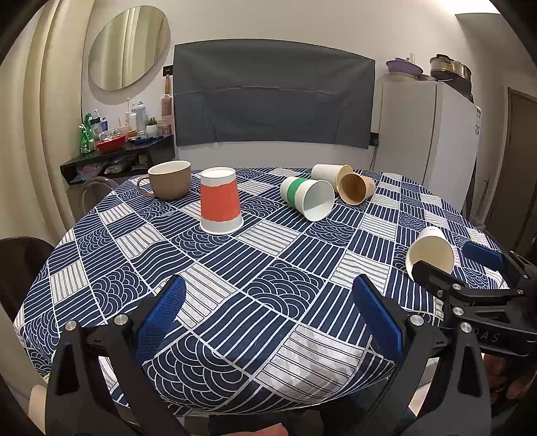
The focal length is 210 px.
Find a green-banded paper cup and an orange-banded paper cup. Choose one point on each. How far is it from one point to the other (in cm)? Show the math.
Green-banded paper cup: pixel (315, 202), depth ≈ 39.1 cm
Orange-banded paper cup: pixel (221, 208), depth ≈ 30.2 cm
Offset across the image ≈ 16.3 cm
Depth offset = 39.1 − 30.2 = 8.9 cm
Total distance = √(offset across the image² + depth offset²) = √(16.3² + 8.9²) = 18.6 cm
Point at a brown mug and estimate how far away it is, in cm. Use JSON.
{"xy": [170, 179], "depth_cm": 38.3}
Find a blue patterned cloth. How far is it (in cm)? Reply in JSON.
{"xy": [269, 330], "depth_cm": 17.7}
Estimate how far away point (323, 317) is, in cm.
19.2
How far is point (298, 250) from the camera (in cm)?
29.2
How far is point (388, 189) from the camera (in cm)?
54.8
